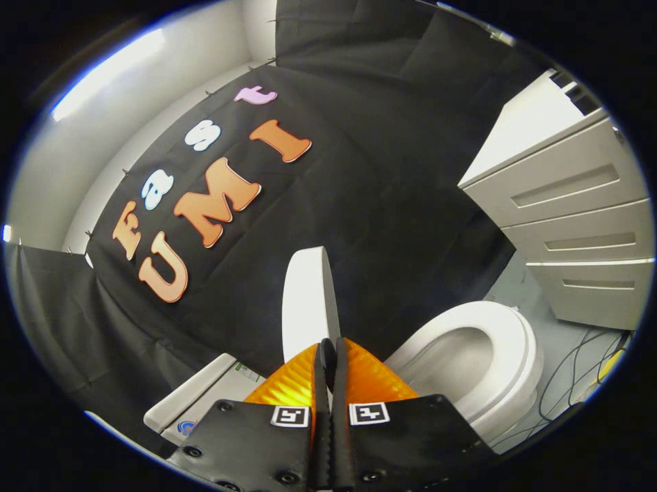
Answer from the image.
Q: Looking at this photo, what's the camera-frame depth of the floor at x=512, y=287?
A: The floor at x=512, y=287 sits about 72 cm away.
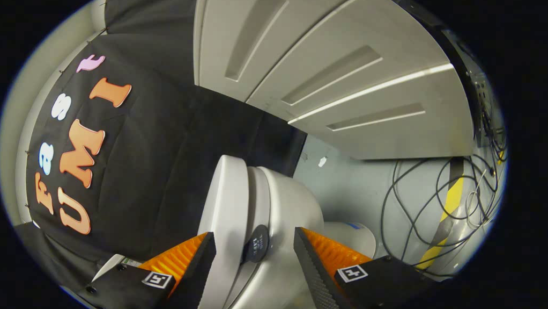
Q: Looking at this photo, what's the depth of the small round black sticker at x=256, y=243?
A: The small round black sticker at x=256, y=243 sits about 17 cm away.
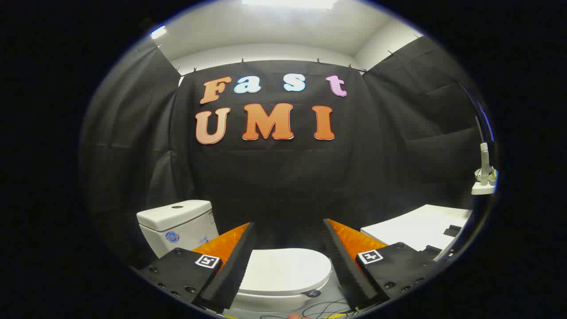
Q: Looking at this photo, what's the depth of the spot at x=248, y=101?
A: The spot at x=248, y=101 sits about 111 cm away.
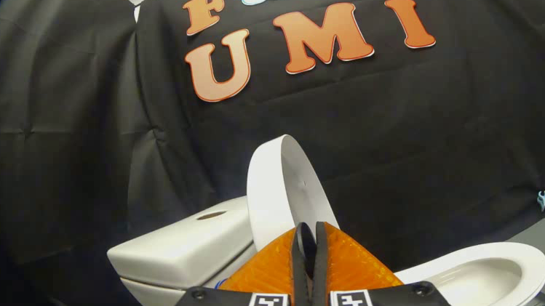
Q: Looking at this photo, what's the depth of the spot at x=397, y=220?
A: The spot at x=397, y=220 sits about 89 cm away.
